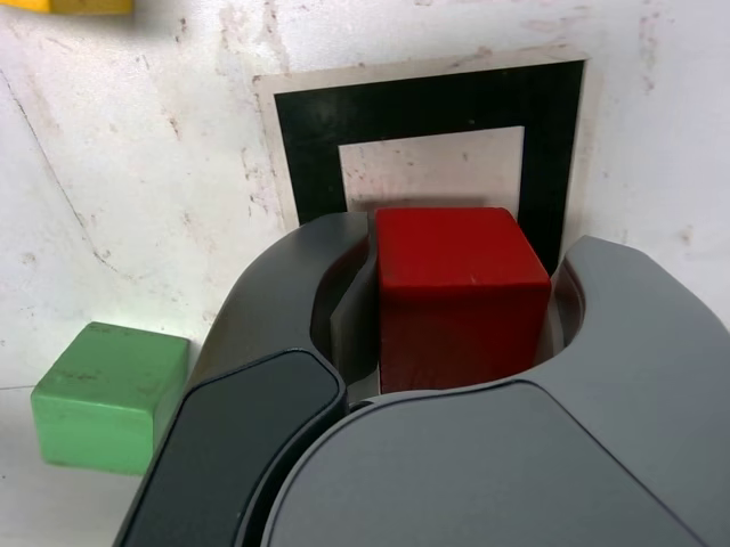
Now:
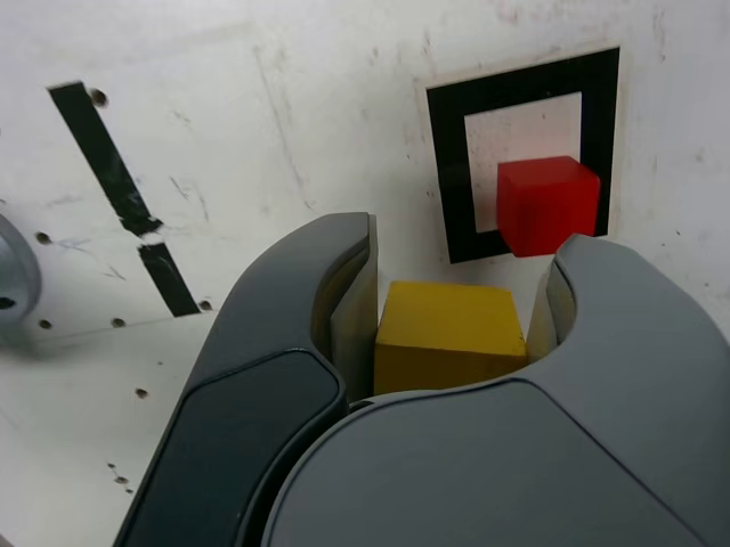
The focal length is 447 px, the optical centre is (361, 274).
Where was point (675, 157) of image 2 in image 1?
[652, 235]
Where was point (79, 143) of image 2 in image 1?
out of view
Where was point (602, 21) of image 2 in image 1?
[562, 14]
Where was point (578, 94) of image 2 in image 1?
[519, 129]
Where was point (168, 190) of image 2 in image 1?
out of view
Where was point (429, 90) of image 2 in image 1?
[279, 97]
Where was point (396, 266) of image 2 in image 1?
hidden
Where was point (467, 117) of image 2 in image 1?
[343, 149]
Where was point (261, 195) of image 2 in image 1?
[20, 236]
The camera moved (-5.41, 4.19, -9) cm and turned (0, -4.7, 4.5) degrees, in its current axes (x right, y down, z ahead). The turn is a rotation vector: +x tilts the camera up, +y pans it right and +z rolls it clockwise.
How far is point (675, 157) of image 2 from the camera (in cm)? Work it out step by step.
In image 1: (652, 235)
Lens distortion: small
With the camera's turn undone = (652, 235) rotated by (0, 4.7, -4.5) degrees = (703, 207)
Shift in y = 207 − 157 = 50 px
Pixels from centre = 207 − 274 = -67 px
Depth = (focal length × move down − pixels from centre × move ahead) / shift = (447 × 4.19 − (-67) × (-9)) / 50 = (1872.93 − 603) / 50 = 1269.93 / 50 = 25.4 cm
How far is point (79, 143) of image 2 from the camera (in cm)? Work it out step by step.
In image 1: out of view, so can't triangulate
Depth ≈ 24.6 cm
